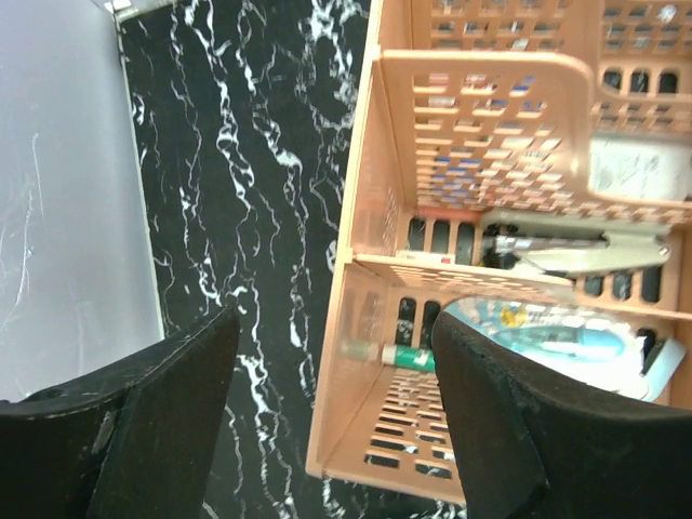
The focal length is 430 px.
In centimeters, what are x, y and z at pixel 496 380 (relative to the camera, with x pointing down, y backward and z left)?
(2.3, -8.4, -3.2)

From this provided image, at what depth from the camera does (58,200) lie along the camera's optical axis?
0.401m

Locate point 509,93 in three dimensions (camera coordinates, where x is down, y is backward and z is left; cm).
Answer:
(-7.3, -18.3, -7.5)

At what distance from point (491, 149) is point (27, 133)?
0.399 metres

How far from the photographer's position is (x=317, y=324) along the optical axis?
43.8 cm

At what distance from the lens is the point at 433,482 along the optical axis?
0.492 feet

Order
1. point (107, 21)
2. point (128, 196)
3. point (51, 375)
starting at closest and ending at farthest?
point (51, 375) → point (128, 196) → point (107, 21)

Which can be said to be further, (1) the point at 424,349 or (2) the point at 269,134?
(2) the point at 269,134

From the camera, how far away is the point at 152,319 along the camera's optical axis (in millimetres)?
474

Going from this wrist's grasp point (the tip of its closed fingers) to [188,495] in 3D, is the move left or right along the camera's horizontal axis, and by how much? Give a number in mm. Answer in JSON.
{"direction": "left", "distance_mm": 32}

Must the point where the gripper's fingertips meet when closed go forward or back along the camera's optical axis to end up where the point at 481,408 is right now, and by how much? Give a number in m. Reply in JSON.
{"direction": "back", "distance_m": 0.060}

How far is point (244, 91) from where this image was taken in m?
0.478

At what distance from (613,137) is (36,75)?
0.552 m

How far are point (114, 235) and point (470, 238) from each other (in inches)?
14.97

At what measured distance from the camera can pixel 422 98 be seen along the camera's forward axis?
202 mm

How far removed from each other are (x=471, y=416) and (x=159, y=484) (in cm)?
6.6

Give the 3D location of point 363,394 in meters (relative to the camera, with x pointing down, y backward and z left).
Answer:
(0.083, -0.266, -0.016)

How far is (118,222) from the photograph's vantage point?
47.4 cm

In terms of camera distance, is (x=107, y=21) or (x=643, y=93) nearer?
(x=643, y=93)

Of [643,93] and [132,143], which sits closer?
[643,93]

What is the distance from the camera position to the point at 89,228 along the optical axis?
43.1 centimetres

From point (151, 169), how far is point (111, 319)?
0.178 m

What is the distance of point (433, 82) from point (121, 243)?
15.92 inches

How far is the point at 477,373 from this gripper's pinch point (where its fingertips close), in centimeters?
6.5

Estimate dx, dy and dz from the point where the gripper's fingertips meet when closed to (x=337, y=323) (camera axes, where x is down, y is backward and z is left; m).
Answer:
(0.005, -0.013, -0.002)

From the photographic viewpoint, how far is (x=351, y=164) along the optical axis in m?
0.173

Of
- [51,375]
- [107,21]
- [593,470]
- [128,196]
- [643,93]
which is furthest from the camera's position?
[107,21]
